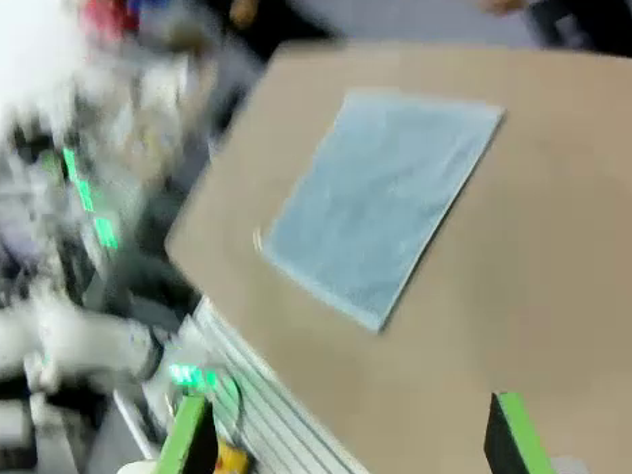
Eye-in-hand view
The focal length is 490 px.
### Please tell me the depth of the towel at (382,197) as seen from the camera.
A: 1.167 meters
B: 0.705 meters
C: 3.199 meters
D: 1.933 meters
B

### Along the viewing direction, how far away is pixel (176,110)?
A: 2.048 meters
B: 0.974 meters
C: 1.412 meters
A

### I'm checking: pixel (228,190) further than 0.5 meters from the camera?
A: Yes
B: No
A

